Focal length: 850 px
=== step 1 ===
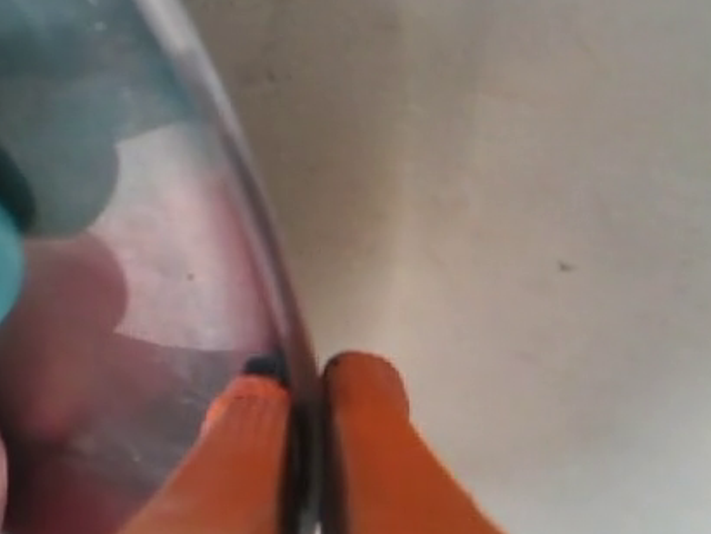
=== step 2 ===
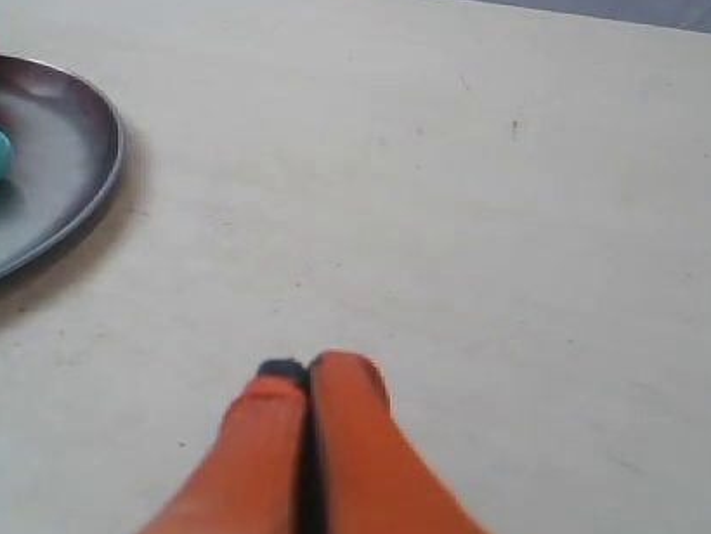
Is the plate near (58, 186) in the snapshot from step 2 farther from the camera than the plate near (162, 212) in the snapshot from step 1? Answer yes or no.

Yes.

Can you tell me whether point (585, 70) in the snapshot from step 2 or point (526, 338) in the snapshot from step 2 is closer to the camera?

Point (526, 338) in the snapshot from step 2.

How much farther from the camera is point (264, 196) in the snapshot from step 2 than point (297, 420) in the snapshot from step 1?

13.9 inches.

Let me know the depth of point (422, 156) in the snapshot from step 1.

About 6.5 inches.

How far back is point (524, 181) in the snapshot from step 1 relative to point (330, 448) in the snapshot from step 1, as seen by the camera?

About 2.5 inches.

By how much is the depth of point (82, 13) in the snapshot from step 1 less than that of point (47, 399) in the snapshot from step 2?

8.9 inches.

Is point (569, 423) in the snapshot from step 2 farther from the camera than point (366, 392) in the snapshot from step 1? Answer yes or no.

Yes.

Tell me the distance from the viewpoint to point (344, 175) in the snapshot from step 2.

About 18.6 inches.

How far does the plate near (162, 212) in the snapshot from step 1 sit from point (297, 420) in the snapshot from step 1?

About 1.8 inches.

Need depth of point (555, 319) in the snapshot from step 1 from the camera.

About 6.7 inches.

